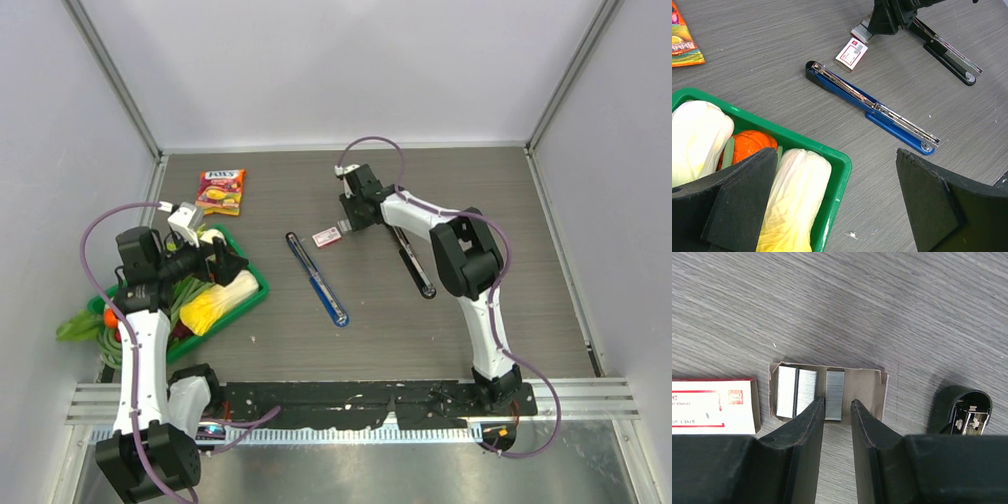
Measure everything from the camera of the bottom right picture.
nearer to end effector the staples @ (834, 393) vs the red-and-white box @ (714, 404)	the staples
the open brown cardboard sleeve @ (866, 389) forward distance from tips along the gripper's axis	5mm
lateral move to align with the black stapler @ (961, 408)	right 78mm
